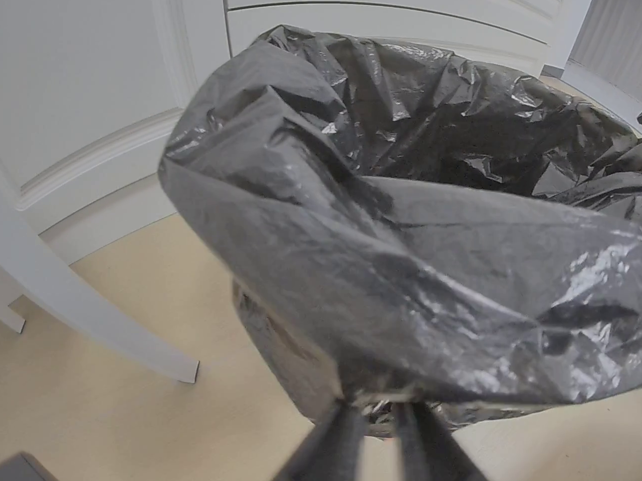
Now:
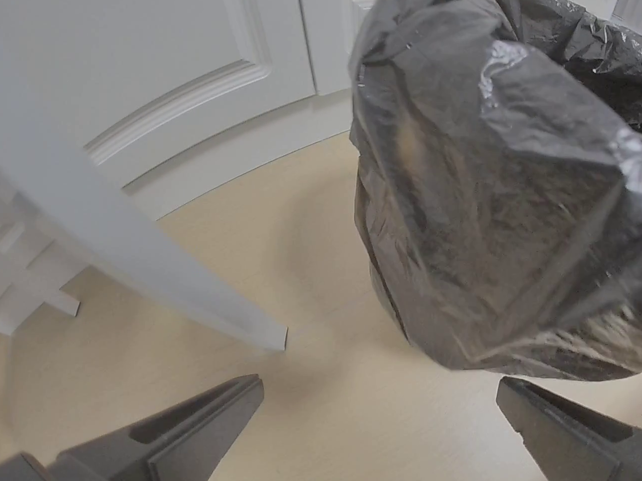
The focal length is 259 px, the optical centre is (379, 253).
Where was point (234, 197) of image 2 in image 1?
[168, 233]
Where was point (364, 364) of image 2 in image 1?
[266, 400]
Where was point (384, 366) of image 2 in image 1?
[285, 403]
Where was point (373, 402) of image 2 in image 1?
[273, 437]
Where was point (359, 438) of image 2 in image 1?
[258, 471]
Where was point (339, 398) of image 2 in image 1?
[241, 432]
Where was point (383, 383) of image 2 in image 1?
[283, 420]
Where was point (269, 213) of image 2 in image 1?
[196, 251]
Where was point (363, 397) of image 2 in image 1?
[264, 432]
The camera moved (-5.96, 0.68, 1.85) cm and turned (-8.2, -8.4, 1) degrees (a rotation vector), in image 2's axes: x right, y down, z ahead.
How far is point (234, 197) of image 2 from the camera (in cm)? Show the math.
Match in image 1: (168, 233)
Lens distortion: too large to triangulate
Estimated depth ~ 34.0 cm
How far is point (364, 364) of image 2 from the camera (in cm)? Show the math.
Match in image 1: (266, 400)
Lens distortion: too large to triangulate
Estimated depth ~ 23.8 cm
